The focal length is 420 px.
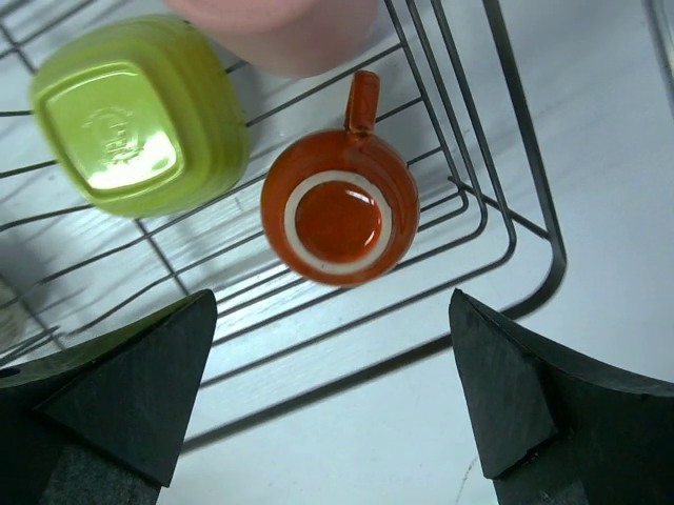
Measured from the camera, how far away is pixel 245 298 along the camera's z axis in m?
0.306

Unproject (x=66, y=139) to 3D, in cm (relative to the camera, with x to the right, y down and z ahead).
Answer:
(-13.1, -5.2, 19.3)

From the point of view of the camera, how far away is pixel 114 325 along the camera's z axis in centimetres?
31.6

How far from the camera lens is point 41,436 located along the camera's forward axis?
0.067 meters

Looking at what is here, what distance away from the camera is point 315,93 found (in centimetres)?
25.1

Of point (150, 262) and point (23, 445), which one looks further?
point (150, 262)

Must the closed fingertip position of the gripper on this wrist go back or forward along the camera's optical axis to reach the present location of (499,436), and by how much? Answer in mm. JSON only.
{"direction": "back", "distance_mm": 48}

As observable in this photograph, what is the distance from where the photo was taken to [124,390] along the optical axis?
0.298 ft

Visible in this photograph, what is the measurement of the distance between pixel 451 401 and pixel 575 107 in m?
0.237

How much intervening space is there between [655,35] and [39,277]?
1.421ft

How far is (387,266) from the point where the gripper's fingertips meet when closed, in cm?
6.7

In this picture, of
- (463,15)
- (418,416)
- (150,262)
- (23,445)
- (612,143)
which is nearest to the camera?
(23,445)

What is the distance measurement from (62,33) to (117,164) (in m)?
0.111

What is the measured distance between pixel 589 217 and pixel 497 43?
13.1 centimetres

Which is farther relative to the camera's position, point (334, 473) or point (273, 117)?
point (334, 473)

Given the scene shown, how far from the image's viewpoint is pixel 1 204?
279 mm

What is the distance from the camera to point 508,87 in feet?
0.818

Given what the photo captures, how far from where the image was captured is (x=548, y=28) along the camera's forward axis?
0.778ft

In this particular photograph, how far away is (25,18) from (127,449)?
26.6 cm

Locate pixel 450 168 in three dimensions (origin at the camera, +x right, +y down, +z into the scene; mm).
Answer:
(68, -53, 267)

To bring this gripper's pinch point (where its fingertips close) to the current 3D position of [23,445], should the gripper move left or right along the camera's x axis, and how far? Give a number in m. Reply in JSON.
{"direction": "left", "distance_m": 0.044}

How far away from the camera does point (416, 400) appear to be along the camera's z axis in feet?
1.116

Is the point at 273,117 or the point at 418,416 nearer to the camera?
the point at 273,117

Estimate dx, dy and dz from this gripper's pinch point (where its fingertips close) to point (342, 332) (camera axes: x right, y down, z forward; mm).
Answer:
(3, 45, 167)

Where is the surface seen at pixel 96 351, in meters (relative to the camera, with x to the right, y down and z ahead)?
(-0.054, 0.022, 0.090)

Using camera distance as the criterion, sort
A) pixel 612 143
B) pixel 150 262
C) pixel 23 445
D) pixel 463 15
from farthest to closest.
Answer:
pixel 150 262
pixel 612 143
pixel 463 15
pixel 23 445

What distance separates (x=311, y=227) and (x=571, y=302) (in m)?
0.219
